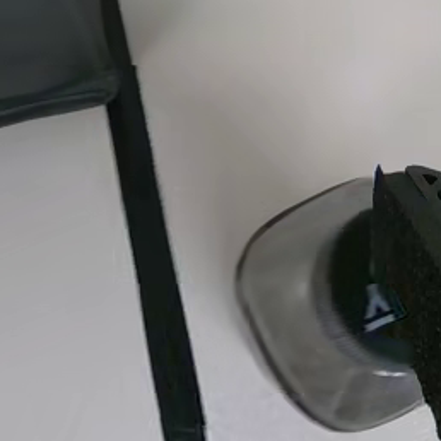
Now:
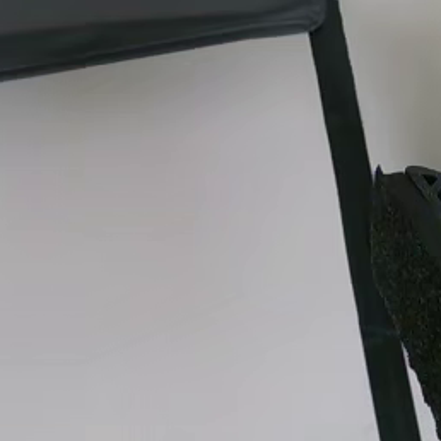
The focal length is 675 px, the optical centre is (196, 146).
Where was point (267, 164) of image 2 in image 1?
[61, 255]
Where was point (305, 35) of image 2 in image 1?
[101, 108]
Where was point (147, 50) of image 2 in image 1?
out of view
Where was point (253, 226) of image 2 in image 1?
[47, 325]
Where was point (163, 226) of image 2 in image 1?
out of view
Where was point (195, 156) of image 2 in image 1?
out of view
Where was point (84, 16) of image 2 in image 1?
out of view
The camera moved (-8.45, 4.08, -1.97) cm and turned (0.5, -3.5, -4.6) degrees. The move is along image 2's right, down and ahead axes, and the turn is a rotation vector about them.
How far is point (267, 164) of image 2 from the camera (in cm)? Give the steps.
In image 1: (61, 255)
Lens distortion: small
Corrected for the turn = (61, 255) rotated by (-0.5, 3.5, 4.6) degrees = (95, 250)
Shift in x = 95 - 267 = -172 px
Pixels from centre = 95 - 196 = -101 px
Depth = (focal length * move right - pixels from centre * move ahead) / shift = (675 * (-8.45) - (-101) * (-1.97)) / (-172) = (-5703.75 - 198.97) / (-172) = -5902.72 / (-172) = 34.3 cm
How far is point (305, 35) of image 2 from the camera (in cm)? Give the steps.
In image 1: (101, 108)
Lens distortion: small
Corrected for the turn = (101, 108) rotated by (-0.5, 3.5, 4.6) degrees = (146, 108)
Shift in x = 146 - 305 = -159 px
Pixels from centre = 146 - 196 = -50 px
Depth = (focal length * move right - pixels from centre * move ahead) / shift = (675 * (-8.45) - (-50) * (-1.97)) / (-159) = (-5703.75 - 98.5) / (-159) = -5802.25 / (-159) = 36.5 cm
